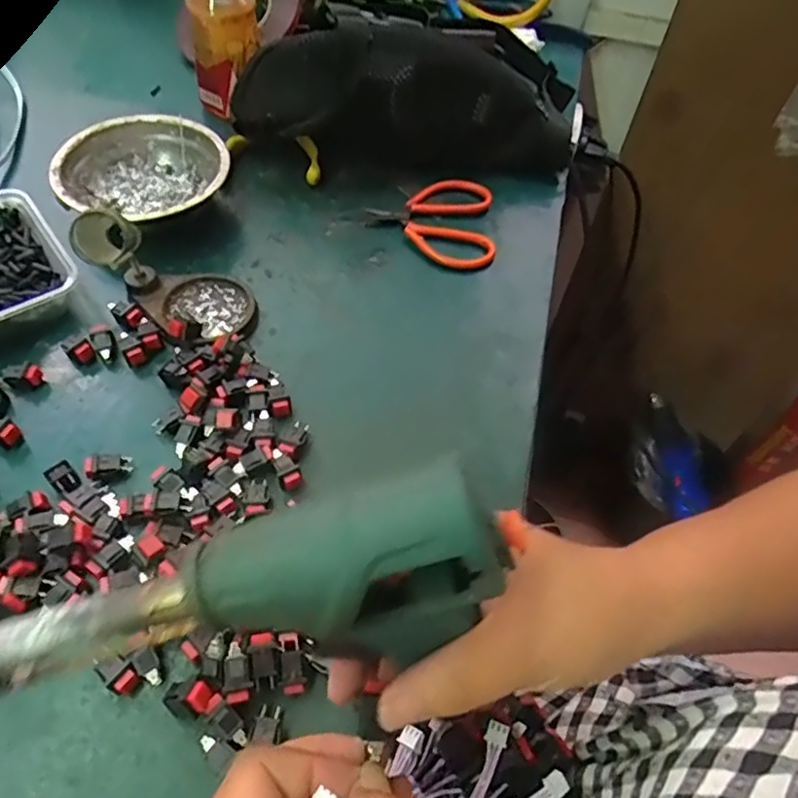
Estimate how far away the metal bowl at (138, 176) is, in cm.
48.7
